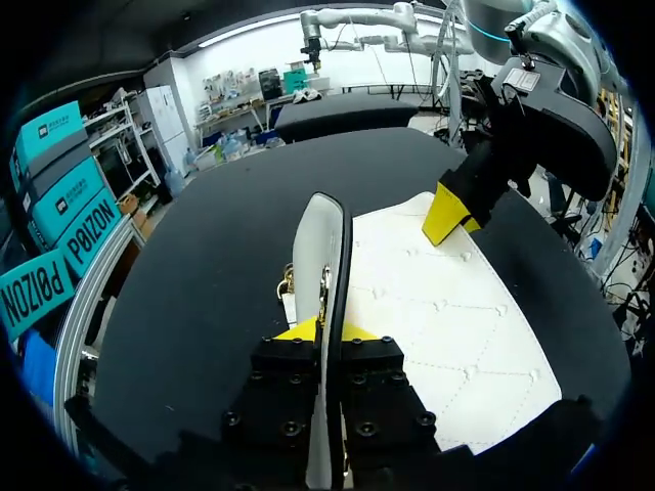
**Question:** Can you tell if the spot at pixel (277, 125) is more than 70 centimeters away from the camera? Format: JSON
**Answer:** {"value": true}

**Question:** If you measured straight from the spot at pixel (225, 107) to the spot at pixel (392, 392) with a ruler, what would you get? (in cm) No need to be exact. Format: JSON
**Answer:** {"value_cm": 494}

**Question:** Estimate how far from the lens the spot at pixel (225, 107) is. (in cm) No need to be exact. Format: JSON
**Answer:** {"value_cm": 348}

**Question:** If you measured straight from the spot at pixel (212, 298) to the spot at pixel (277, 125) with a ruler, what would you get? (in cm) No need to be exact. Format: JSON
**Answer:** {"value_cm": 92}

